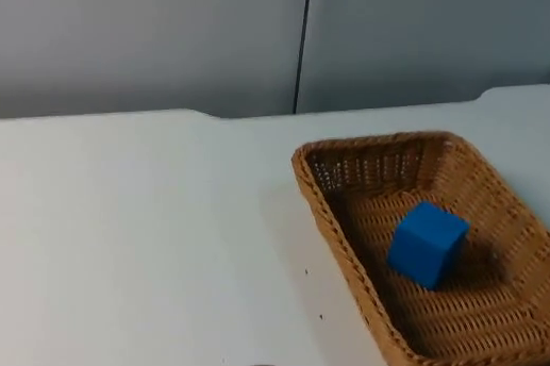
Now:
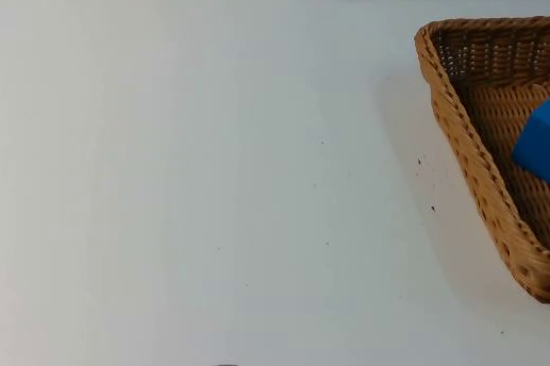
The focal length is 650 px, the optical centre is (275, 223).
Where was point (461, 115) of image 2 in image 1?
[335, 230]
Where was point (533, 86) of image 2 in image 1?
[403, 194]
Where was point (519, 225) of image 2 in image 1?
[392, 332]
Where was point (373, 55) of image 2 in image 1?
[259, 172]
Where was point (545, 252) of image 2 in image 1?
[415, 358]
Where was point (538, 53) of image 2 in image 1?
[404, 164]
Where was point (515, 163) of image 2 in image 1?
[391, 267]
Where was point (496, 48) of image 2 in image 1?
[366, 162]
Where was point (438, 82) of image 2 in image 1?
[314, 200]
